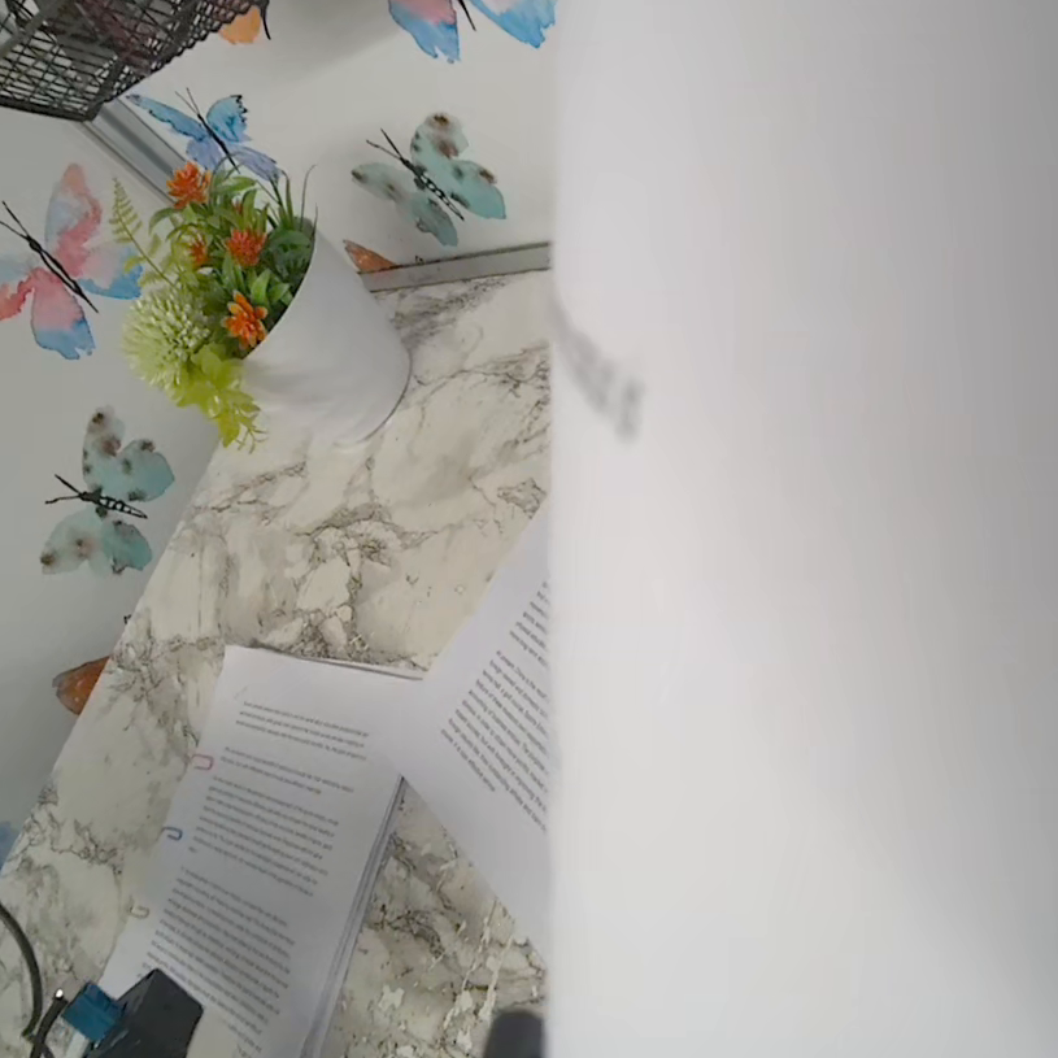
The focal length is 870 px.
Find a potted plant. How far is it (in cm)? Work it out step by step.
Pixel: (255, 329)
Edges: (128, 314), (369, 294)
Span in the image = sqrt((369 - 128)**2 + (314 - 294)**2) = 242 px
Actual span ~ 15.7 cm
Depth = focal length * actual span / span in the image = 870 * 15.7 / 242 = 56.4 cm
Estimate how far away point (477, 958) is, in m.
0.410
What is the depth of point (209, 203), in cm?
56.2
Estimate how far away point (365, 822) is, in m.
0.492
